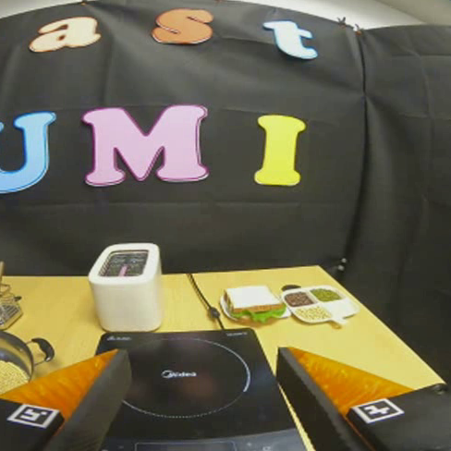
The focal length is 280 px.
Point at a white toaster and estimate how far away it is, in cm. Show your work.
Pixel: (126, 281)
Endpoints: (91, 289), (161, 285)
Size in pixels = √((161 − 91)² + (289 − 285)²) = 70 px
Real size ≈ 12.5 cm
Depth = focal length × real size ÷ size in pixels = 280 × 12.5 ÷ 70 = 50.0 cm
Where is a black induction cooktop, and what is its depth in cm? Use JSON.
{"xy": [203, 418], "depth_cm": 28.3}
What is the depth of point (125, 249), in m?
0.624
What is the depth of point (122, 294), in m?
0.465
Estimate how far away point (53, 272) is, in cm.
84.4
